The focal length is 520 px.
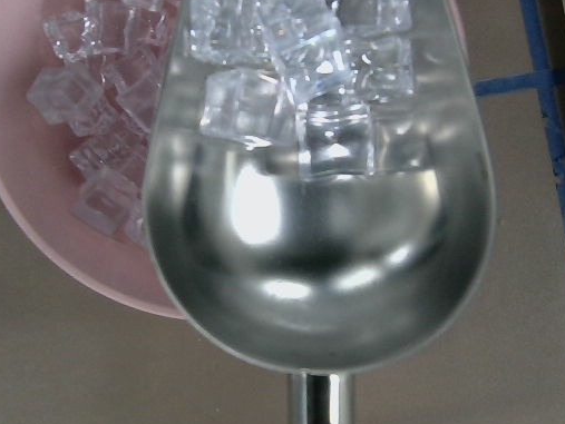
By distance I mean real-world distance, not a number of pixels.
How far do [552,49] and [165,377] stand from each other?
29.9 centimetres

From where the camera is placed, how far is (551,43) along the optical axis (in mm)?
310

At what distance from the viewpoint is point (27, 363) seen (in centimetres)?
29.3

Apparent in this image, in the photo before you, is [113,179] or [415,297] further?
[113,179]

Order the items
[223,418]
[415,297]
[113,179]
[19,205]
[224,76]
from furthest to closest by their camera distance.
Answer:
[223,418]
[113,179]
[19,205]
[224,76]
[415,297]

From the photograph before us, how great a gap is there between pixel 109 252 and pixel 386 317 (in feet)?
0.46

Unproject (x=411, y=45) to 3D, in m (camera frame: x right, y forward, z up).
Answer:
(0.038, 0.153, 0.050)

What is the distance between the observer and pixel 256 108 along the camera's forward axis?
16.5cm

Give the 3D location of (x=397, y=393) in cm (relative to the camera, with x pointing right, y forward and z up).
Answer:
(6.5, 29.6, -10.4)

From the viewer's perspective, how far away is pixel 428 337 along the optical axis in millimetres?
134

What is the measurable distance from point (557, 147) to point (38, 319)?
1.047 ft

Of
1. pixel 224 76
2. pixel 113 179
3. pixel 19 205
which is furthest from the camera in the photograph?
pixel 113 179

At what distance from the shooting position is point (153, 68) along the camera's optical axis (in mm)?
245

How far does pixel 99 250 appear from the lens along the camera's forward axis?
0.755ft

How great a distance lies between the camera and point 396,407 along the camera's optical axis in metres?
0.30

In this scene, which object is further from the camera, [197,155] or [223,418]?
[223,418]

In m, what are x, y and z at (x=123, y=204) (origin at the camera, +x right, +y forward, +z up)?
(-0.076, 0.244, 0.004)

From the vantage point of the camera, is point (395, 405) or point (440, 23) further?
point (395, 405)

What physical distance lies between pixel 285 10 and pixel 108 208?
0.14m

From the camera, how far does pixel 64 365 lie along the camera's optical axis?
0.962 feet

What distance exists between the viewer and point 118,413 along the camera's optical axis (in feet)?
0.96

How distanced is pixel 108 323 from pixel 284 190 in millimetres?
180

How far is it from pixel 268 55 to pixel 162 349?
198 millimetres
